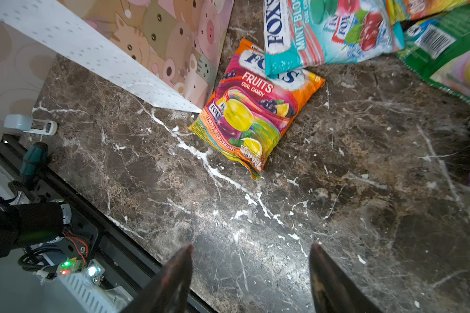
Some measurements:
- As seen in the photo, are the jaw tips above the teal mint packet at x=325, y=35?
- No.
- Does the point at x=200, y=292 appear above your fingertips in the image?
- No.
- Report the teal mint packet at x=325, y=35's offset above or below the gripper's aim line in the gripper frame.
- For the arm to point straight at the teal mint packet at x=325, y=35, its up/down shift in the gripper's own frame is 0.111 metres up.
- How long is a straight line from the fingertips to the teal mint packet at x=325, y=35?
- About 0.221 metres from the teal mint packet at x=325, y=35.
